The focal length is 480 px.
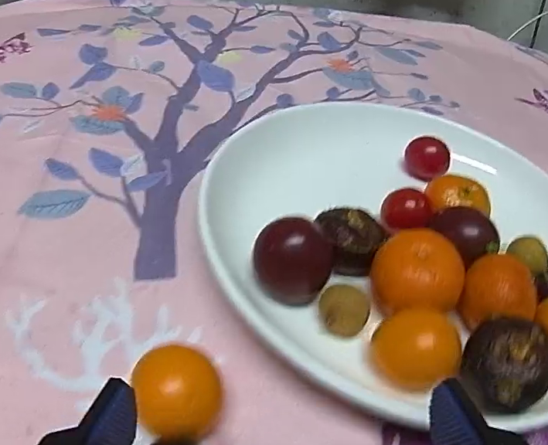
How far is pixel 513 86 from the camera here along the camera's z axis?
20.47 inches

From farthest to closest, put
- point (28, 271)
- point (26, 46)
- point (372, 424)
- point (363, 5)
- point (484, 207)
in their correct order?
point (363, 5) → point (26, 46) → point (484, 207) → point (28, 271) → point (372, 424)

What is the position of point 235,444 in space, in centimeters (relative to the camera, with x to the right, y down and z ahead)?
(-1.6, 8.9, 17.6)

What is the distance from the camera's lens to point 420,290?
0.204 m

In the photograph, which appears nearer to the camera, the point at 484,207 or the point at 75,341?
the point at 75,341

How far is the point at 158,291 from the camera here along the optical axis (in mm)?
233

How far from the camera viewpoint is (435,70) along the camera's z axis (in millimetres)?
501

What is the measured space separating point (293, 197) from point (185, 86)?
0.176 meters

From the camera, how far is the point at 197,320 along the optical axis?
0.221 metres

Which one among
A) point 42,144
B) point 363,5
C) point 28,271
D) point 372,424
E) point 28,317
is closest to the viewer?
point 372,424

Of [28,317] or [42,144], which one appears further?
[42,144]

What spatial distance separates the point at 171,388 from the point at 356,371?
0.264 feet

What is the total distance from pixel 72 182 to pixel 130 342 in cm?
13.1

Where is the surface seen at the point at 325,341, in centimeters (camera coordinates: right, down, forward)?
(2.4, 5.4, 21.1)

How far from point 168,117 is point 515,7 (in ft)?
3.341

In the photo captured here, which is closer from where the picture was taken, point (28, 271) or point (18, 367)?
point (18, 367)

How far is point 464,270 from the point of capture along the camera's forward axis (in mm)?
213

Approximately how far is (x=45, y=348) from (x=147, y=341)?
0.050 m

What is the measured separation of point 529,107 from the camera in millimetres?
479

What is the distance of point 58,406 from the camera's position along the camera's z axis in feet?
0.582

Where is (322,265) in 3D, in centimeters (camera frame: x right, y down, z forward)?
(2.2, 1.9, 21.2)

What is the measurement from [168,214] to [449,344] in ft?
0.567

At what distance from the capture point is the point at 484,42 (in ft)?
1.999
